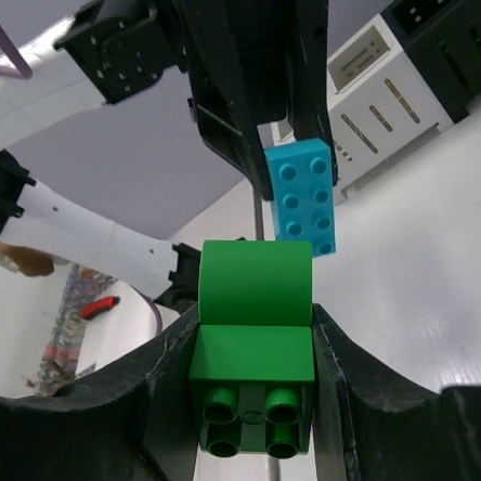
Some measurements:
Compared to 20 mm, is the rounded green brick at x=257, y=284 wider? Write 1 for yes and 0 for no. 1
